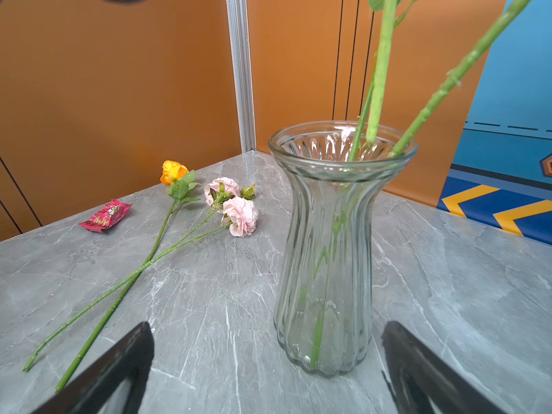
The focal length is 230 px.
fingertips → the vase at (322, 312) = 12 cm.
axial distance tip to the green stem at (504, 20) = 5 cm.
the green stem at (504, 20) lateral displacement from the gripper axis = Right: 10 cm.
Up or down in image to aim the gripper at the green stem at (504, 20) = Up.
